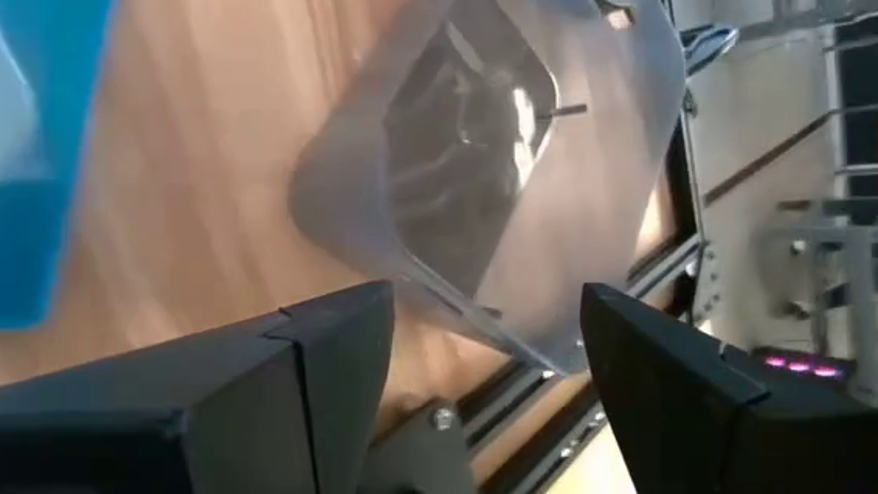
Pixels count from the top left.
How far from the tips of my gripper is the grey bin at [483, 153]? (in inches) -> 7.3
